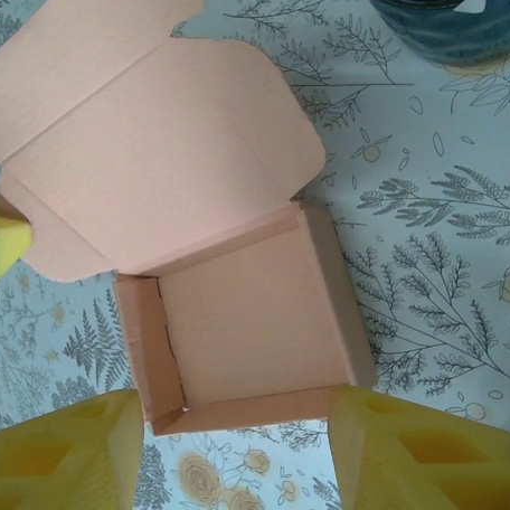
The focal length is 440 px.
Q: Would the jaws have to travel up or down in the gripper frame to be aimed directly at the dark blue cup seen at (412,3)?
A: up
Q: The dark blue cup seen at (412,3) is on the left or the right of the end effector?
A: right
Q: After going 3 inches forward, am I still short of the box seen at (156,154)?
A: yep
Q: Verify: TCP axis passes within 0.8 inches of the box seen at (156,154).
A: nope
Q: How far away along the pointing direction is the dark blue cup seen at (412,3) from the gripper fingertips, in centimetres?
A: 11 centimetres
